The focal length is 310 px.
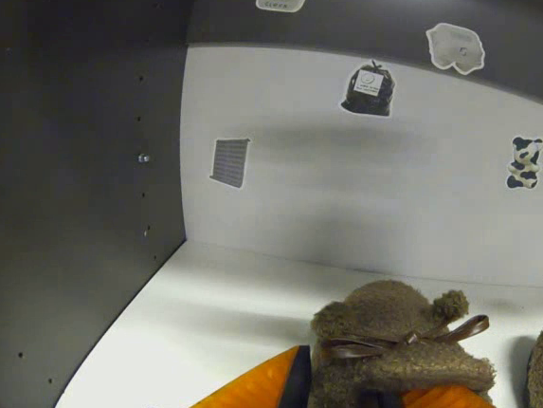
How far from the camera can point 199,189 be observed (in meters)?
0.43

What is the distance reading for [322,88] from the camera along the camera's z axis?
0.32 m

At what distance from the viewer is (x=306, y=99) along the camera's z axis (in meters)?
0.33

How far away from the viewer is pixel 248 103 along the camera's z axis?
13.87 inches

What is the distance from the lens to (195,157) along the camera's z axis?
40.7cm

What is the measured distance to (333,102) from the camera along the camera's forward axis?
328 mm

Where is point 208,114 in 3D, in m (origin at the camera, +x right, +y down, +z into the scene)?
(-0.085, -0.128, 0.370)

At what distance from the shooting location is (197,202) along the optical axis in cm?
44.5

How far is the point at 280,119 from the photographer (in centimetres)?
35.4

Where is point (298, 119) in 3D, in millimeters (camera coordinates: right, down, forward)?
(28, -115, 349)
